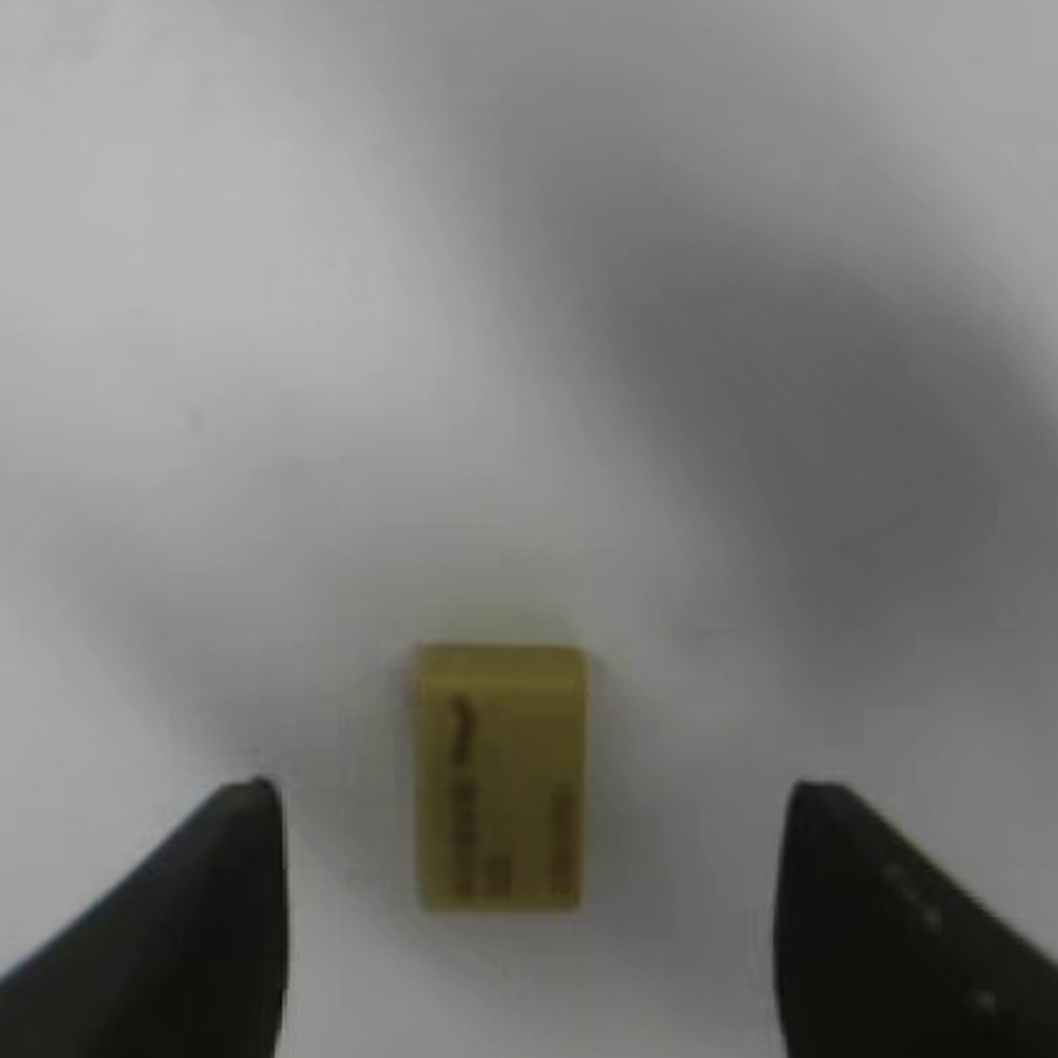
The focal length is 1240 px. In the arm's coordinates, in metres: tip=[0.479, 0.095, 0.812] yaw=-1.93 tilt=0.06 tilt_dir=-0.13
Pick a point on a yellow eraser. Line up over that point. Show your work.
Yellow eraser: pixel (505, 779)
Spot straight below the gripper: (524, 729)
Offset right in the picture: about -0.003 m
Offset up in the picture: about -0.006 m
Picture right, in the arm's axes = (cos(yaw), sin(yaw)) = (cos(-1.93), sin(-1.93)) = (-0.352, -0.936)
Picture up, in the arm's axes = (-sin(yaw), cos(yaw)) = (0.936, -0.352)
Move = offset right * picture right + offset up * picture up = -0.003 * (-0.352, -0.936) + (-0.006) * (0.936, -0.352) = (-0.005, 0.005) m
Goal = tip + move = (0.479, 0.095) + (-0.005, 0.005) = (0.474, 0.100) m
Distance to move = sqrt((-0.005)^2 + 0.005^2) = 0.007 m
Lined up before moving (within 0.02 m)? 0.007 < 0.02, so yes
